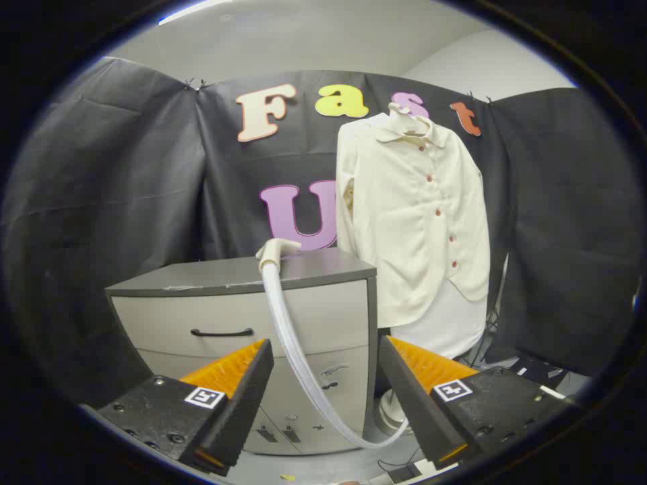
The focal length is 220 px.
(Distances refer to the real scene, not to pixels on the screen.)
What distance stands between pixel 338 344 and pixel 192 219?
2.484 ft

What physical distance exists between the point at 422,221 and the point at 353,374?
1.559 ft

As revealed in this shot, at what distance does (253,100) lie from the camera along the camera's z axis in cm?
79.8

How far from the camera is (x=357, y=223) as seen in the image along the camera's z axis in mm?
547

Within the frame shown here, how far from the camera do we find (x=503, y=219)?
0.883 m

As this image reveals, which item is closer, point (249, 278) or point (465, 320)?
point (249, 278)

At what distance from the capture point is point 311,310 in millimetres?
368

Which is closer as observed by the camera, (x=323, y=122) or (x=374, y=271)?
(x=374, y=271)

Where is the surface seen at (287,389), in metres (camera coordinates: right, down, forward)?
(-0.085, 0.385, 0.394)

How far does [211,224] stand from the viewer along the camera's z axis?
83.0 centimetres

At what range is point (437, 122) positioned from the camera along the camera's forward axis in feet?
2.931

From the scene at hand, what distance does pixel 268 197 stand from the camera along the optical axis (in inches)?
34.00

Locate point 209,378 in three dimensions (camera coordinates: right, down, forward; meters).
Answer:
(-0.057, 0.077, 0.079)

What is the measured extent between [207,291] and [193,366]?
0.790ft

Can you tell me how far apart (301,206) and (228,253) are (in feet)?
1.252

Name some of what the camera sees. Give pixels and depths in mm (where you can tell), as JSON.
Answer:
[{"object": "white panel", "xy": [447, 326], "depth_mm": 581}, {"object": "white ribbed hose", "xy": [289, 336], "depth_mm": 292}, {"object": "dark curved handle", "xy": [222, 332], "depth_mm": 357}, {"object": "hanger", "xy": [406, 117]}, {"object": "cream button-up shirt", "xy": [414, 215], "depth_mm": 545}]

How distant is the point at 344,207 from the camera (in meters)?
0.575

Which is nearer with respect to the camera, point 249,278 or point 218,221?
point 249,278
